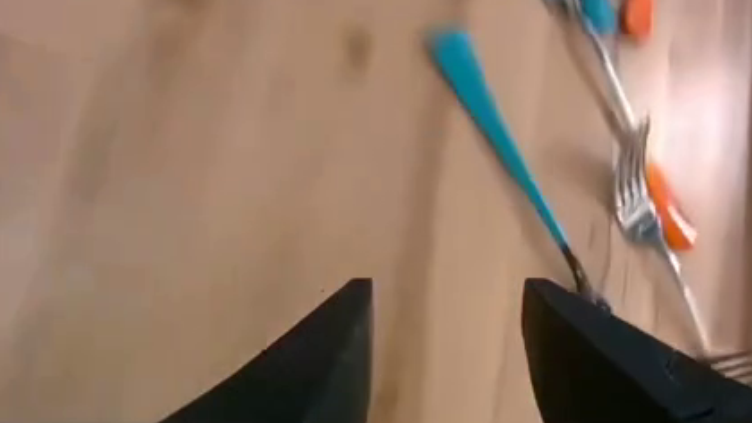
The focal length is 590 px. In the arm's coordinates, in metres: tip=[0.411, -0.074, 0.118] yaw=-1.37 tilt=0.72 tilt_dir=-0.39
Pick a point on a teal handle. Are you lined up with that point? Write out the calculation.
Teal handle: pixel (452, 49)
Where the gripper would land, going straight down: (294, 327)
Error right in the picture ≈ 0.065 m
Error up in the picture ≈ 0.124 m
Picture right, in the arm's axes = (cos(yaw), sin(yaw)) = (cos(-1.37), sin(-1.37)) = (0.199, -0.980)
Picture up, in the arm's axes = (-sin(yaw), cos(yaw)) = (0.980, 0.199)
Move = error right × picture right + error up × picture up = 0.065 × (0.199, -0.980) + 0.124 × (0.980, 0.199) = (0.134, -0.039) m
Goal = tip + move = (0.411, -0.074) + (0.134, -0.039) = (0.545, -0.113) m
Distance to move = √(0.134² + (-0.039)²) = 0.140 m
Lined up (within 0.02 m)? 0.140 ≥ 0.02, so no
